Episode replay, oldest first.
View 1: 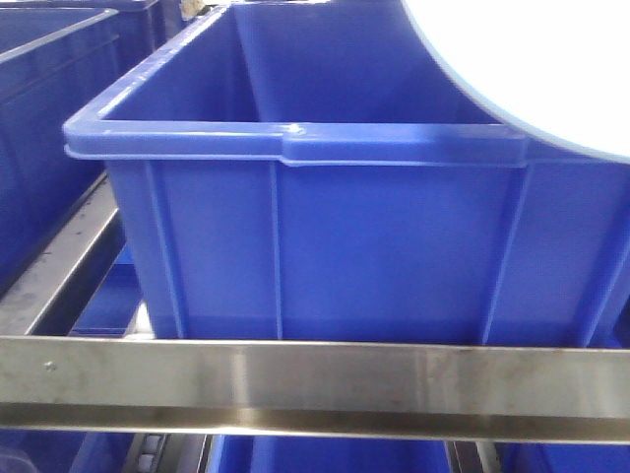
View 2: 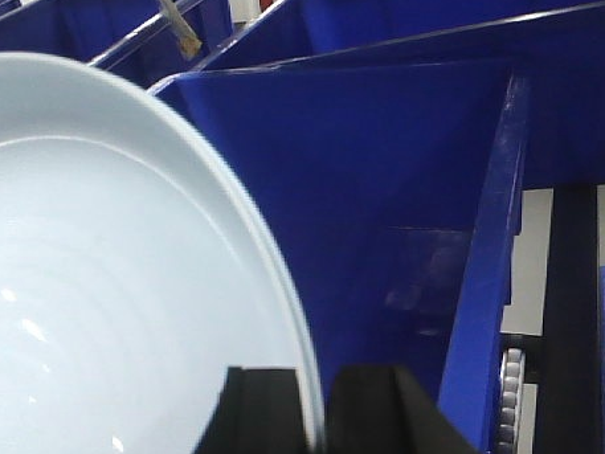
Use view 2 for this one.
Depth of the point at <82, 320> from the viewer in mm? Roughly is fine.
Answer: 162 mm
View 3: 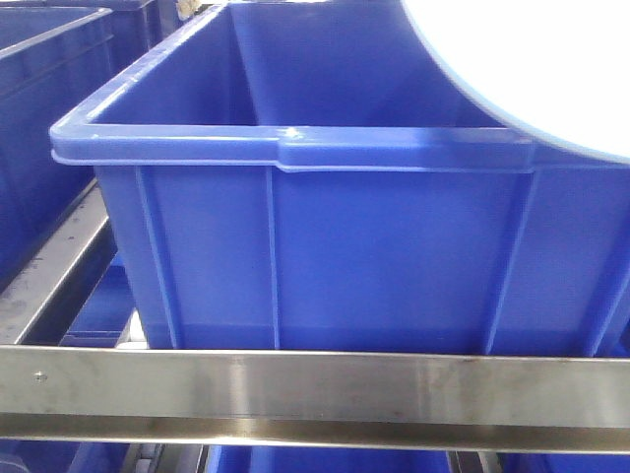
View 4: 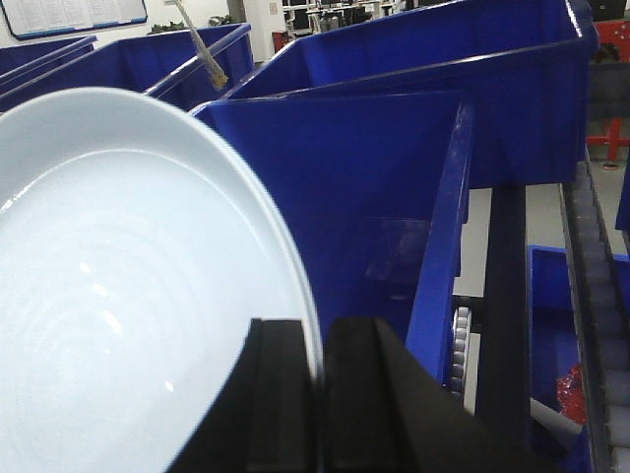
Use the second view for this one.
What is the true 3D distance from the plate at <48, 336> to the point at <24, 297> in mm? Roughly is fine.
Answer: 12 mm
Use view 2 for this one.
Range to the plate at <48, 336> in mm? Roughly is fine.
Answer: 165 mm
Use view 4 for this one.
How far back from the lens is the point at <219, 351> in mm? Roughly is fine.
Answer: 151 mm
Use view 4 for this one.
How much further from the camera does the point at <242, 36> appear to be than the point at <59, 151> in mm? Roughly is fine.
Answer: 921 mm
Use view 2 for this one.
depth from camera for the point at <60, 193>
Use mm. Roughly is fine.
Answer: 163 mm
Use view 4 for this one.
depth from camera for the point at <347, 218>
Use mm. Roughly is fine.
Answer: 681 mm
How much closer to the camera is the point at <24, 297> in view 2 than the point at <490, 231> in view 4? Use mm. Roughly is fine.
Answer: 416 mm
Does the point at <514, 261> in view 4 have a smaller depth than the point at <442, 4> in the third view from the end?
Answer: yes
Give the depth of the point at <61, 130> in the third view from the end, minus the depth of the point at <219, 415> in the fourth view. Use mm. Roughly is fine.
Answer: 80 mm
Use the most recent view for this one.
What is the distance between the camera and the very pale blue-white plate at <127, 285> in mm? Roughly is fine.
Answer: 163 mm
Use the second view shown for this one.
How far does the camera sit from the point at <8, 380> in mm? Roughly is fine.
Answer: 166 mm
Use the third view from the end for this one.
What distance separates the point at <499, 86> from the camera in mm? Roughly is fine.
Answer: 568 mm
